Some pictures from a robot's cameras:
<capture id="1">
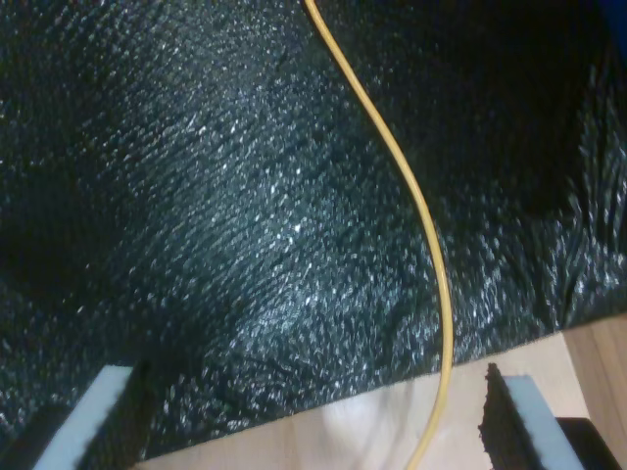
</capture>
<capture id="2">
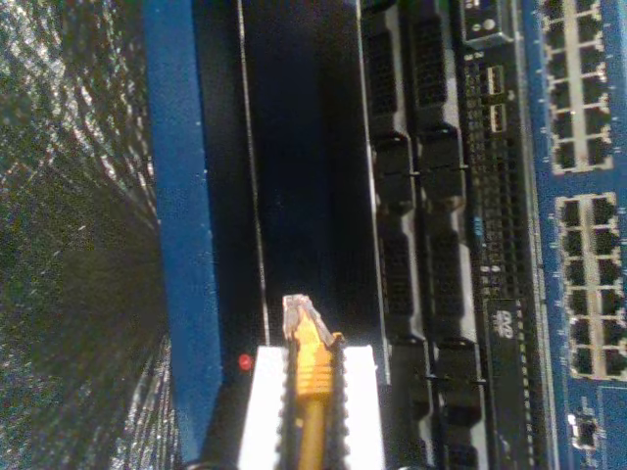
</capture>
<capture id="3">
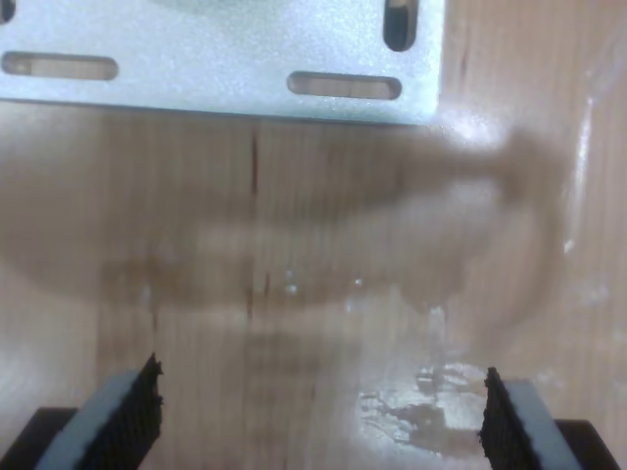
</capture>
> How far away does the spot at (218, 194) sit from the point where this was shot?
approximately 6.4 inches
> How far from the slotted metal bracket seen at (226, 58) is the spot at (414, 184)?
approximately 2.4 inches
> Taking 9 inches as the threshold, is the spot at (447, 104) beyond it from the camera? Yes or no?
no
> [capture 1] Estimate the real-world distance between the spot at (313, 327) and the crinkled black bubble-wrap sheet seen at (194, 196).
approximately 4.6 inches
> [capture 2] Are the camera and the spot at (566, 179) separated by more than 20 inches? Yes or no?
no
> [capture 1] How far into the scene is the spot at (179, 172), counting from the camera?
approximately 15.6 inches
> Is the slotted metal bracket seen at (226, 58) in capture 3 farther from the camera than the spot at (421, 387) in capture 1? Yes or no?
no
